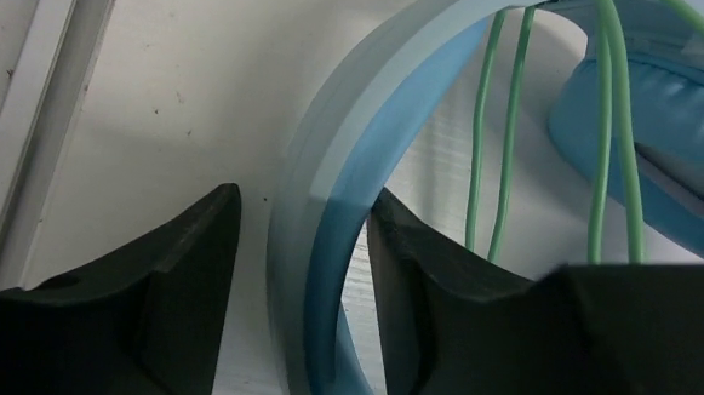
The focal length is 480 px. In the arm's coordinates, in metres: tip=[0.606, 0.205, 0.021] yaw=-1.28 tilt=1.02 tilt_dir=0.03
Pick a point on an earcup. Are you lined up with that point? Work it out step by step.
Earcup: at (670, 95)
Going straight down, the gripper lands at: (300, 195)
Gap right in the image ≈ 0.096 m
Gap up in the image ≈ 0.029 m
Image right, in the arm's axes = (cos(yaw), sin(yaw)) = (cos(-1.28), sin(-1.28)) = (0.287, -0.958)
Image up, in the arm's axes = (-sin(yaw), cos(yaw)) = (0.958, 0.287)
Move = gap right * image right + gap up * image up = 0.096 * (0.287, -0.958) + 0.029 * (0.958, 0.287) = (0.055, -0.084) m
Target = tip + move = (0.606, 0.205) + (0.055, -0.084) = (0.661, 0.121) m
Length of the move = sqrt(0.055^2 + (-0.084)^2) = 0.100 m
Lined up (within 0.02 m)? 0.100 >= 0.02, so no
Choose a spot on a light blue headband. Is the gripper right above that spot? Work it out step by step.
Light blue headband: at (322, 247)
Going straight down, the gripper lands at: (300, 195)
Gap right in the image ≈ -0.008 m, after correcting for the viewing angle (in raw pixels, the point is right of the landing spot)
Gap up in the image ≈ -0.011 m
Image right, in the arm's axes = (cos(yaw), sin(yaw)) = (cos(-1.28), sin(-1.28)) = (0.287, -0.958)
Image up, in the arm's axes = (-sin(yaw), cos(yaw)) = (0.958, 0.287)
Move = gap right * image right + gap up * image up = -0.008 * (0.287, -0.958) + (-0.011) * (0.958, 0.287) = (-0.013, 0.005) m
Target = tip + move = (0.606, 0.205) + (-0.013, 0.005) = (0.593, 0.210) m
Length of the move = sqrt((-0.013)^2 + 0.005^2) = 0.014 m
Lined up (within 0.02 m)? 0.014 < 0.02, so yes
